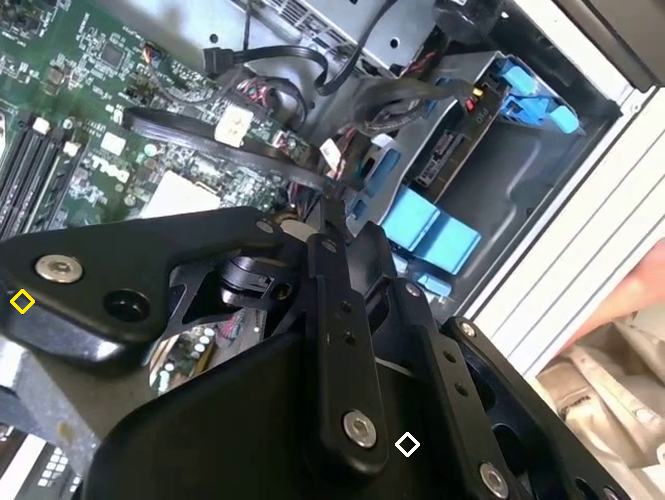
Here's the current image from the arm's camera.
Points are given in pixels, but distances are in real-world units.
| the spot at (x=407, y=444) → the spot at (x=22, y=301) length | 6.7 centimetres |
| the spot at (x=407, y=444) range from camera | 7.3 centimetres |
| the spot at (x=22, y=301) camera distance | 6.1 centimetres |
